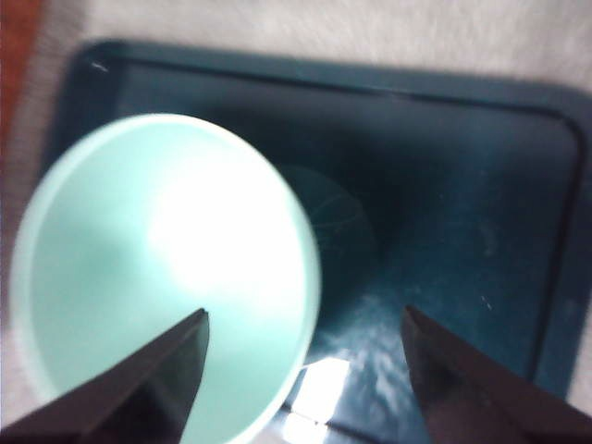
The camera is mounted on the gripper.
1. With 5 inches more along my pointing direction, would I still be short of the dark tray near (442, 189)?
(A) Yes
(B) No
B
2. How far apart sideways are the gripper tips and the dark tray, and in what direction?
(A) right by 2.2 inches
(B) left by 2.2 inches
A
3. Lateral shift needed to align the end effector with the teal bowl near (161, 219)?
(A) left by 2.6 inches
(B) right by 2.6 inches
A
4. How far does the arm still need to advance before the fingertips are even with the teal bowl?
(A) 2.9 inches
(B) 1.9 inches
A
5. Which way, up or down in the wrist camera picture, should the jaws move so they point straight at the dark tray?
(A) down
(B) up
B
